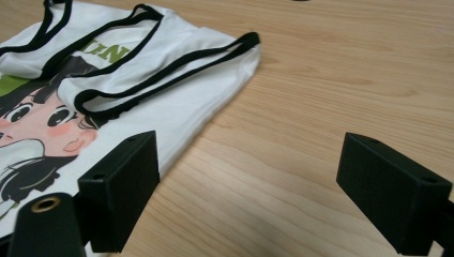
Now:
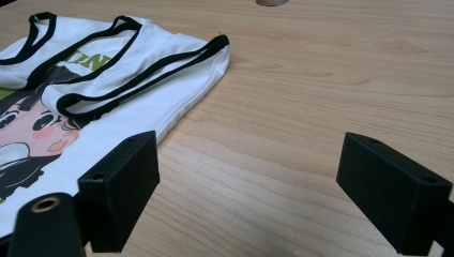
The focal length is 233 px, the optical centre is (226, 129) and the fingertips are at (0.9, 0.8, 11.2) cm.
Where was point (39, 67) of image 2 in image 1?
[54, 57]
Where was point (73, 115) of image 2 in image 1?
[91, 112]
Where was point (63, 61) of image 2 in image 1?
[79, 51]
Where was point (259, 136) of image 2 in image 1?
[293, 149]
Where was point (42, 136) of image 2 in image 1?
[57, 133]
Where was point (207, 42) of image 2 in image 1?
[235, 38]
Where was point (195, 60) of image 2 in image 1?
[223, 58]
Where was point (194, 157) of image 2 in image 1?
[222, 169]
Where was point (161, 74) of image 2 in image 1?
[185, 71]
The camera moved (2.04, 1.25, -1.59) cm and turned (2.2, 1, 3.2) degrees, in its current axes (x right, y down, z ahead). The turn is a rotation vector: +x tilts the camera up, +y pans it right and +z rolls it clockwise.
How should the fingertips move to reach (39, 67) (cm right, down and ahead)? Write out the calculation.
Match in image 1: (54, 57)
Lens distortion: small
Corrected for the turn = (54, 57) rotated by (-2.2, -1, -3.2) degrees = (46, 76)
Parallax in y = 76 - 67 = 9 px, too small to triangulate
Estimated depth ≈ 25.1 cm
Right of the camera ≈ -20.4 cm
Down from the camera ≈ -6.7 cm
From the fingertips = (right, down, depth) - fingertips = (-20.4, -6.7, 25.1) - (0.9, 0.8, 11.2) = (-21.3, -7.5, 13.9) cm
Between the fingers? no
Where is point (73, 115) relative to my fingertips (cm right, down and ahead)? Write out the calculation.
Match in image 1: (91, 112)
Lens distortion: small
Corrected for the turn = (91, 112) rotated by (-2.2, -1, -3.2) degrees = (85, 129)
Parallax in y = 129 - 115 = 14 px
Pixels from centre = 129 - 129 = 0 px
Depth = (focal length * move down - pixels from centre * move ahead) / parallax = (233 * 1.25 - 0 * (-1.59)) / 14 = (291.25 - 0) / 14 = 291.25 / 14 = 20.8 cm
Right of the camera ≈ -13.8 cm
Down from the camera ≈ -1.3 cm
From the fingertips = (right, down, depth) - fingertips = (-13.8, -1.3, 20.8) - (0.9, 0.8, 11.2) = (-14.7, -2.1, 9.6) cm
Between the fingers? no
